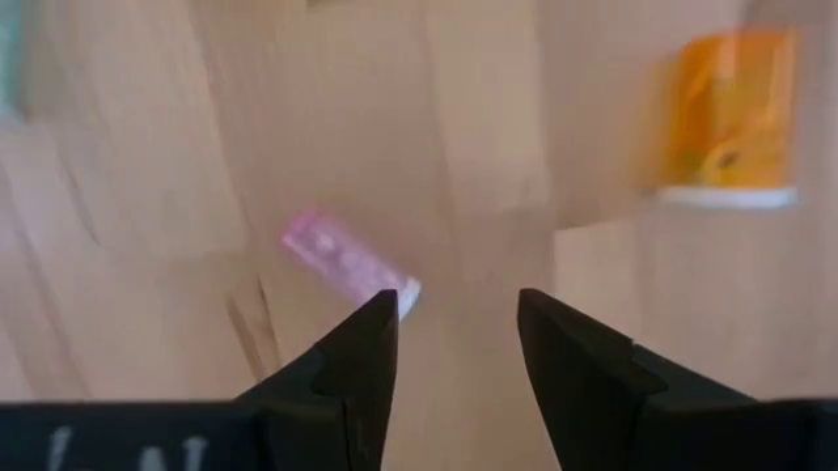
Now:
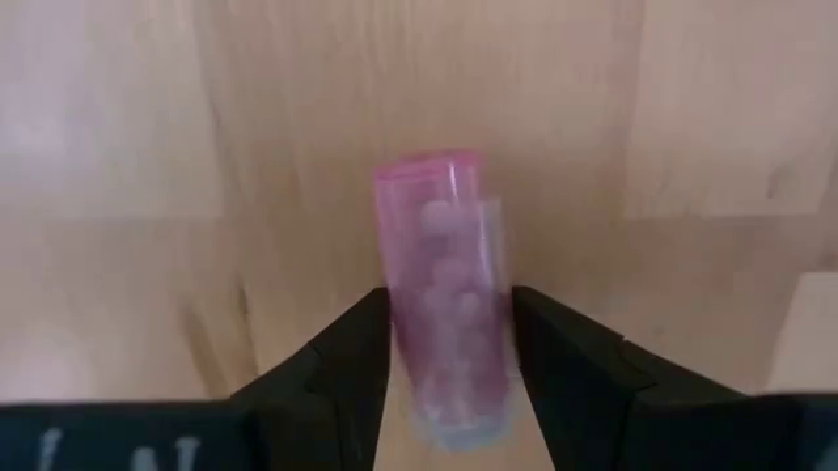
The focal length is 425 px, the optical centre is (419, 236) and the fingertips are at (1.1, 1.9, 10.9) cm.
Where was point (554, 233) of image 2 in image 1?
[418, 230]
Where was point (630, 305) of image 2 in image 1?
[468, 264]
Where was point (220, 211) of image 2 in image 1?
[243, 242]
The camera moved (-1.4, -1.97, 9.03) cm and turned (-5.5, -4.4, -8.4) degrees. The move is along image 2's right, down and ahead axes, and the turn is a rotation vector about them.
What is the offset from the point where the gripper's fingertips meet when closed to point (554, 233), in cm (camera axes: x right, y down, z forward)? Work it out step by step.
Same point in image 1: (418, 230)
Lens distortion: small
Corrected for the turn = (418, 230) rotated by (5.5, 4.4, 8.4) degrees = (455, 191)
Disparity in x = 455 - 554 = -99 px
Pixels from centre = 455 - 419 = 36 px
Depth = (focal length * move right - pixels from centre * move ahead) / disparity = (425 * (-1.4) - 36 * 9.03) / (-99) = (-595 - 325.08) / (-99) = -920.08 / (-99) = 9.3 cm
Right of the camera = (x - centre x) * depth / focal length = (554 - 419) * 9.3 / 425 = 3.0 cm
Down from the camera = (y - centre y) * depth / focal length = (233 - 236) * 9.3 / 425 = -0.1 cm
From the fingertips = (right, down, depth) - fingertips = (3.0, -0.1, 9.3) - (1.1, 1.9, 10.9) = (1.9, -2.0, -1.6) cm
Between the fingers? no
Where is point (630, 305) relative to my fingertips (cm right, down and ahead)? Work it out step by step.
Same point in image 1: (468, 264)
Lens distortion: small
Corrected for the turn = (468, 264) rotated by (5.5, 4.4, 8.4) degrees = (499, 233)
Disparity in x = 499 - 630 = -131 px
Pixels from centre = 499 - 419 = 80 px
Depth = (focal length * move right - pixels from centre * move ahead) / disparity = (425 * (-1.4) - 80 * 9.03) / (-131) = (-595 - 722.4) / (-131) = -1317.4 / (-131) = 10.1 cm
Right of the camera = (x - centre x) * depth / focal length = (630 - 419) * 10.1 / 425 = 5.0 cm
Down from the camera = (y - centre y) * depth / focal length = (305 - 236) * 10.1 / 425 = 1.6 cm
From the fingertips = (right, down, depth) - fingertips = (5.0, 1.6, 10.1) - (1.1, 1.9, 10.9) = (3.9, -0.3, -0.8) cm
Between the fingers? maybe
